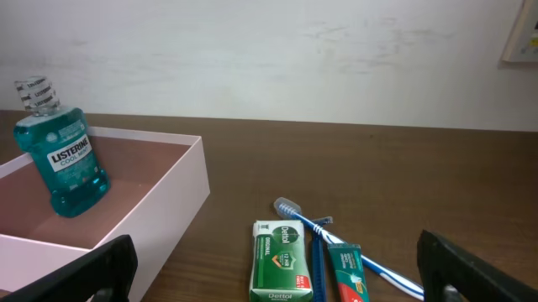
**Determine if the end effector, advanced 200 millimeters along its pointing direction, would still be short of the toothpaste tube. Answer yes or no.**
no

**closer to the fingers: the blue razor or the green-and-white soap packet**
the green-and-white soap packet

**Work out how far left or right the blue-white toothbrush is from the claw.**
105 millimeters to the right

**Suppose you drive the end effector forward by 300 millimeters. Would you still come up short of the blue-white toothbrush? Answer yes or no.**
no

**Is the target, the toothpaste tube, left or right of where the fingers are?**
right

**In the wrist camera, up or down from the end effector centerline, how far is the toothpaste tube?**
141 millimeters down

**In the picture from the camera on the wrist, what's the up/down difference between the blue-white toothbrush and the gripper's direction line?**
152 millimeters down

